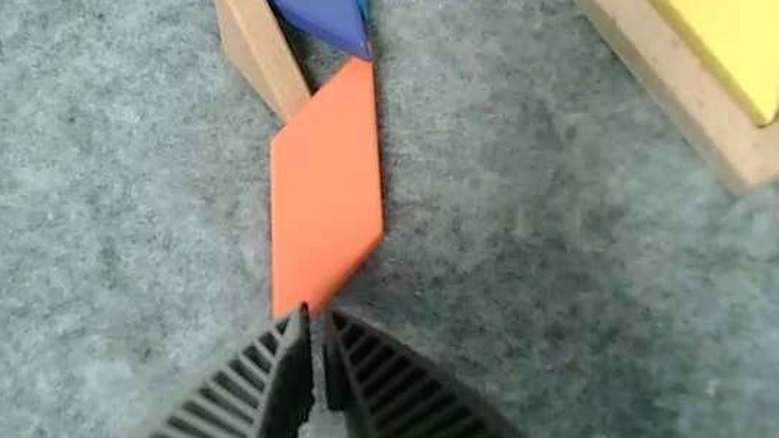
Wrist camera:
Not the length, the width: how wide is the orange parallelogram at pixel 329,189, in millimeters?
In reality, the orange parallelogram at pixel 329,189 is 24 mm wide.
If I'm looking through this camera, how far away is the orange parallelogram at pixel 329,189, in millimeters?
The z-distance from the camera to the orange parallelogram at pixel 329,189 is 140 mm.
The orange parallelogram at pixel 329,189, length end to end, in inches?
Measured end to end, the orange parallelogram at pixel 329,189 is approximately 1.9 in.
